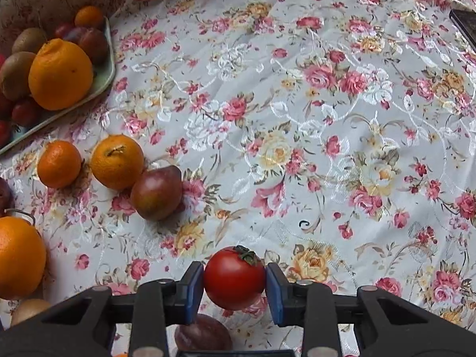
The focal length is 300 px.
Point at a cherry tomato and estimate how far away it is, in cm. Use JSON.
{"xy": [234, 272], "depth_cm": 12.3}
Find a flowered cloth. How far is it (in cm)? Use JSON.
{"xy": [338, 135], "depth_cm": 21.9}
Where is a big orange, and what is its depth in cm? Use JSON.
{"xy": [10, 254], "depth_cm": 16.7}
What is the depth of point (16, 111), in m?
0.239
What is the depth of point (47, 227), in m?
0.224
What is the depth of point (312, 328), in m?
0.066
